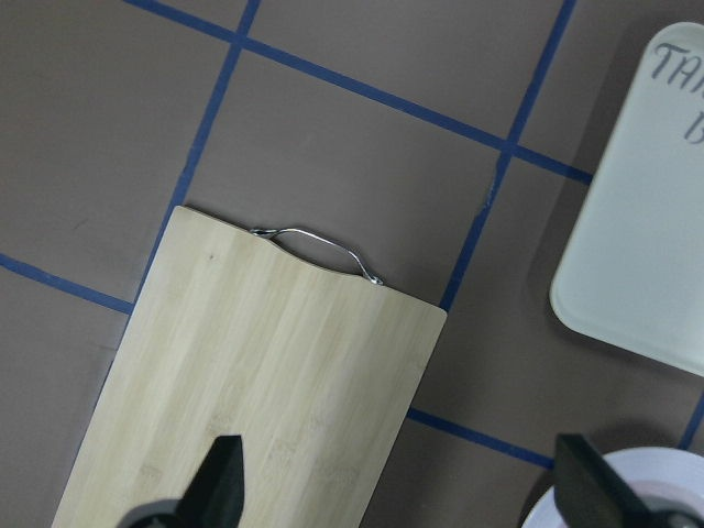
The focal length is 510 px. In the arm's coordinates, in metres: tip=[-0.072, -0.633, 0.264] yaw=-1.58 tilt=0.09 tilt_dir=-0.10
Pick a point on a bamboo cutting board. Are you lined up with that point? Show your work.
Bamboo cutting board: pixel (272, 349)
Spot straight below the gripper: (370, 328)
Offset right in the picture ≈ -0.082 m
Offset up in the picture ≈ -0.016 m
Picture right, in the arm's axes = (cos(yaw), sin(yaw)) = (cos(-1.58), sin(-1.58)) = (-0.009, -1.000)
Picture up, in the arm's axes = (-sin(yaw), cos(yaw)) = (1.000, -0.009)
Move = offset right * picture right + offset up * picture up = -0.082 * (-0.009, -1.000) + (-0.016) * (1.000, -0.009) = (-0.015, 0.082) m
Target = tip + move = (-0.072, -0.633) + (-0.015, 0.082) = (-0.087, -0.551) m
Distance to move = sqrt((-0.015)^2 + 0.082^2) = 0.083 m
Lined up (within 0.02 m)? 0.083 >= 0.02, so no
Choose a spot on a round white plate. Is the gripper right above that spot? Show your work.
Round white plate: pixel (666, 475)
Spot straight below the gripper: (370, 328)
Offset right in the picture ≈ 0.240 m
Offset up in the picture ≈ -0.125 m
Picture right, in the arm's axes = (cos(yaw), sin(yaw)) = (cos(-1.58), sin(-1.58)) = (-0.009, -1.000)
Picture up, in the arm's axes = (-sin(yaw), cos(yaw)) = (1.000, -0.009)
Move = offset right * picture right + offset up * picture up = 0.240 * (-0.009, -1.000) + (-0.125) * (1.000, -0.009) = (-0.127, -0.239) m
Target = tip + move = (-0.072, -0.633) + (-0.127, -0.239) = (-0.199, -0.872) m
Distance to move = sqrt((-0.127)^2 + (-0.239)^2) = 0.271 m
Lined up (within 0.02 m)? 0.271 >= 0.02, so no
